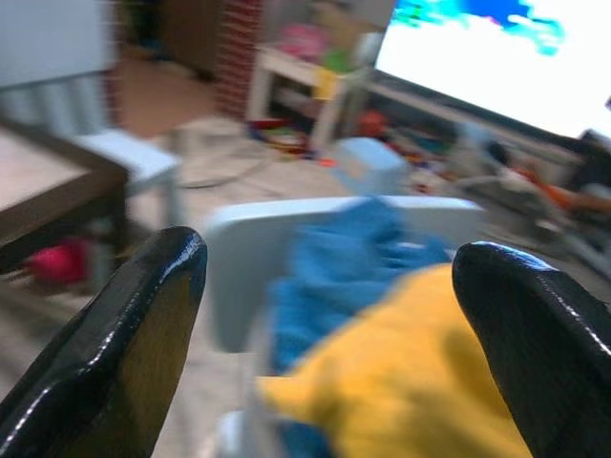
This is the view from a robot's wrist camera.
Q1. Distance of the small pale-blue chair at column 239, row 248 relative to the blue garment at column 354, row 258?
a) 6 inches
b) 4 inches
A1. b

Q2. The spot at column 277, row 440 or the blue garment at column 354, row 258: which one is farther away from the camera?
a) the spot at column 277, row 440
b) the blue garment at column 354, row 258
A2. b

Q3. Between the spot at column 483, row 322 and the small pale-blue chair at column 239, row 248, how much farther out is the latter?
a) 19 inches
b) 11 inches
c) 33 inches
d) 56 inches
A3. b

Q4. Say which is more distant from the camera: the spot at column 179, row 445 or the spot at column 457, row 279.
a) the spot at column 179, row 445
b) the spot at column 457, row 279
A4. a

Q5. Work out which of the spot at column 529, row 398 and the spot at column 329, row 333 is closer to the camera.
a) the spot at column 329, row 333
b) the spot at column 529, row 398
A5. b

